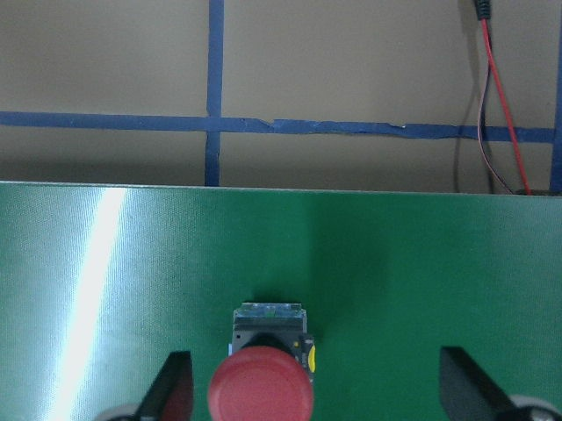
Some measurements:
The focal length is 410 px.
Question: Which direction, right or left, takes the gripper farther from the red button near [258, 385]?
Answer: Right

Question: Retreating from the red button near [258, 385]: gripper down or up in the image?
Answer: Up

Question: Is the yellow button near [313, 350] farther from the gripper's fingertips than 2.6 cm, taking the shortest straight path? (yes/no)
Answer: Yes

